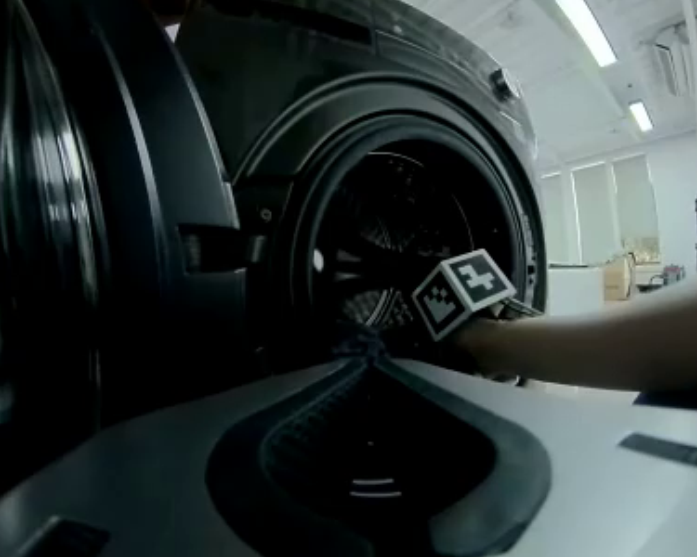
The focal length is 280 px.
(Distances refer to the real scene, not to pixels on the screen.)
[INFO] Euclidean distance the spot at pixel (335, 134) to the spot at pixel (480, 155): 22.9 centimetres
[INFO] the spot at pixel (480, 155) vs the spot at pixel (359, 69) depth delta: 10.5 centimetres
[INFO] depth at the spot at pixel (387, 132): 27.2 centimetres
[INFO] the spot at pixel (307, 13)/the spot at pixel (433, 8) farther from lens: the spot at pixel (433, 8)
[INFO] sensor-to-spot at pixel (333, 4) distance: 22.5 centimetres
